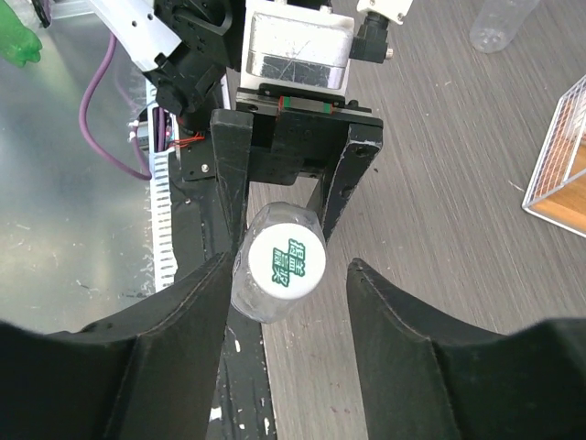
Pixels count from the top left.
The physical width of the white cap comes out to 29 mm.
